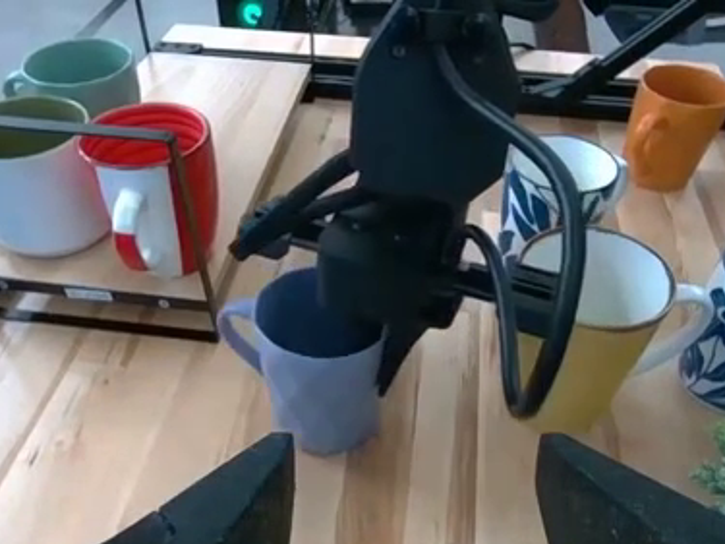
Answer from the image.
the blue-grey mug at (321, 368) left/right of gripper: Left
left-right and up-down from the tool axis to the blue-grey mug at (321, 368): 3.7 cm to the left, 7.3 cm down
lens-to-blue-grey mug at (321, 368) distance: 35.2 cm
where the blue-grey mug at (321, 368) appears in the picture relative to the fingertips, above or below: Above
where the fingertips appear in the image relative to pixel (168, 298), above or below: Below
